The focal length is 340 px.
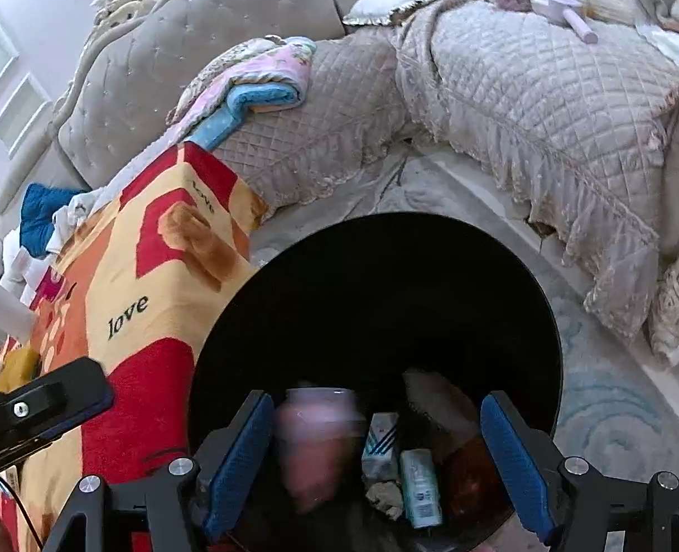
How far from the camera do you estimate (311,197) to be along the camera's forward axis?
1.120 m

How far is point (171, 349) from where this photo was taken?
207 mm

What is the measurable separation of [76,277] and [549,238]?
903 mm

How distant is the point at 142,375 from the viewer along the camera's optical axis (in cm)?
19.5

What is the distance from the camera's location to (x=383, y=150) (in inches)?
43.17

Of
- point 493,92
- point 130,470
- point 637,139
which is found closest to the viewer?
point 130,470

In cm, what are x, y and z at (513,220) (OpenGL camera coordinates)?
(41.4, 14.1, -75.0)

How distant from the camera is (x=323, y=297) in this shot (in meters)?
0.238

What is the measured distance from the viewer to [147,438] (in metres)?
0.162

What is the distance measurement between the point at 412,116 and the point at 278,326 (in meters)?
0.951

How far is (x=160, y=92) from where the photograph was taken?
122.6 cm

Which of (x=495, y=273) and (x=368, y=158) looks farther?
(x=368, y=158)

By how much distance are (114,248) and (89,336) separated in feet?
0.435

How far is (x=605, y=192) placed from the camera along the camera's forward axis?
0.383m

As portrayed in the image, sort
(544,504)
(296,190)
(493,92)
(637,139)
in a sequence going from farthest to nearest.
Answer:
(296,190) → (493,92) → (637,139) → (544,504)

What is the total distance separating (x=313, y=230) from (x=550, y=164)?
27.08 inches

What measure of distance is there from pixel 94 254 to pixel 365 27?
130.4 cm

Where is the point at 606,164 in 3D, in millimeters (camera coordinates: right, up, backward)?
(371, 172, -362)

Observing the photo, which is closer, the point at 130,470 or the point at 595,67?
the point at 130,470

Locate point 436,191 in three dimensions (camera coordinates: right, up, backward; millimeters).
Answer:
(265, 239, -917)

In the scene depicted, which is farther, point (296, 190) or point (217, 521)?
point (296, 190)

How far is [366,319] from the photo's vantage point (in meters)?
0.245

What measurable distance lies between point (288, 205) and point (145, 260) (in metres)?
0.888
